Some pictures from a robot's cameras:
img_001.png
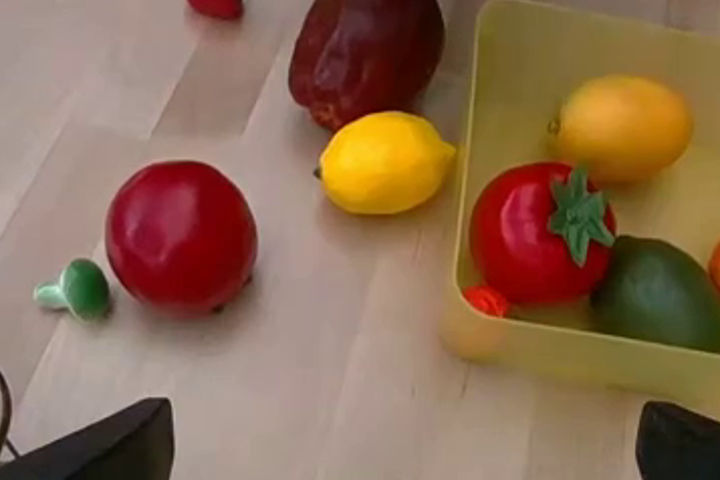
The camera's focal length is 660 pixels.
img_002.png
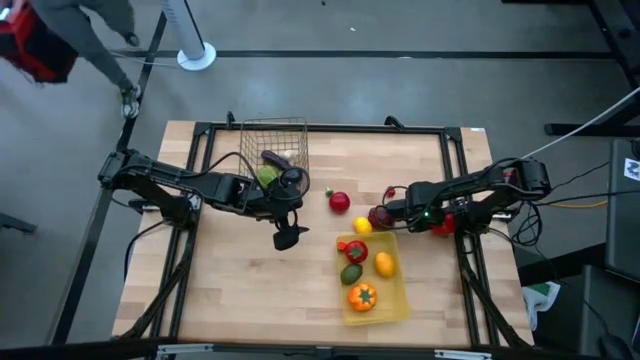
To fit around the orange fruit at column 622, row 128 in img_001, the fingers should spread 2.8 in.
